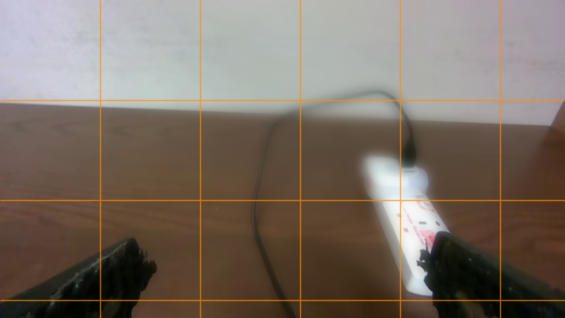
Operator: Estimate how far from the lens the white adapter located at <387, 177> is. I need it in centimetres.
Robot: 33 cm
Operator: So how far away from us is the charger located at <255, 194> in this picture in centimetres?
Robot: 36 cm
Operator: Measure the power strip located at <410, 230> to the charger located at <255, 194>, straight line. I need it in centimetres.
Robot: 18 cm
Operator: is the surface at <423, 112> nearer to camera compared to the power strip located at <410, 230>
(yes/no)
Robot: No
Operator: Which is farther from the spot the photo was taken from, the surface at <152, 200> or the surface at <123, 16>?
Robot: The surface at <123, 16>
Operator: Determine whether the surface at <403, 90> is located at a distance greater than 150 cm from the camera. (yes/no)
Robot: No
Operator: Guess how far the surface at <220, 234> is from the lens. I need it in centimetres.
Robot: 32 cm
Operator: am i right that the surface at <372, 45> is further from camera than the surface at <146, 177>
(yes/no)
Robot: Yes
